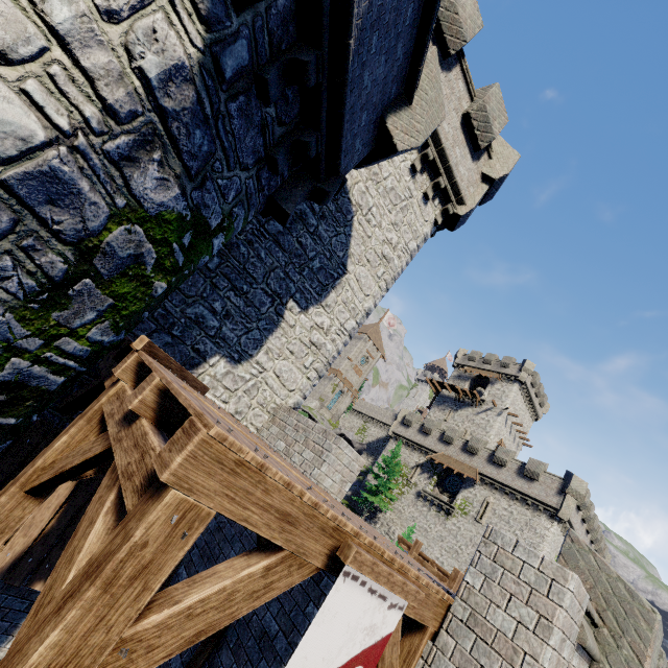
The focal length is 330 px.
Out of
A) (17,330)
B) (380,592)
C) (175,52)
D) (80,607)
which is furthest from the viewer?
(17,330)

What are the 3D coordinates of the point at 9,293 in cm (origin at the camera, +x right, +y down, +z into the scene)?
(-298, -37, 307)

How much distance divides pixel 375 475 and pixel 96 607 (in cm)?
3843

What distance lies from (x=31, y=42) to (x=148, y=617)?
3.95m

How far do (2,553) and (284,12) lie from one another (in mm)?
8186

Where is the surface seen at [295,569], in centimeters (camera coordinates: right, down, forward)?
(-29, 181, 256)

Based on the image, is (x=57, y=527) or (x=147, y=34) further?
(x=57, y=527)

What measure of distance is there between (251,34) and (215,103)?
794mm

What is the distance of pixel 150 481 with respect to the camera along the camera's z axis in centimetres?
218

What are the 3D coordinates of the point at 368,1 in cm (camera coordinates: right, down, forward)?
(43, -410, 412)

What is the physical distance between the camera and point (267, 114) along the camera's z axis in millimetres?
4473

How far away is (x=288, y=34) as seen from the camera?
13.2 feet

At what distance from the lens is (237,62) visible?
3.65 meters

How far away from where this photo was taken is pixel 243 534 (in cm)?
641

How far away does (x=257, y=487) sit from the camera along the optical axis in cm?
222

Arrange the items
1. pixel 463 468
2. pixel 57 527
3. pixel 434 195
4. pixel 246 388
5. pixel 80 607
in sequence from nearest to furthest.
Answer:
1. pixel 80 607
2. pixel 57 527
3. pixel 246 388
4. pixel 434 195
5. pixel 463 468

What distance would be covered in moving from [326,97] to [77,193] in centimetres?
343

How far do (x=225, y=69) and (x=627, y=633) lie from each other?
8718 millimetres

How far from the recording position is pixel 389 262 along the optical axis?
10.5 meters

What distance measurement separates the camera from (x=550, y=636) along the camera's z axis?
3387mm

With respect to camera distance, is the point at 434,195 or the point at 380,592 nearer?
the point at 380,592

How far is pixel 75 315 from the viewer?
379 centimetres

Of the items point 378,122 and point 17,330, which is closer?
point 17,330
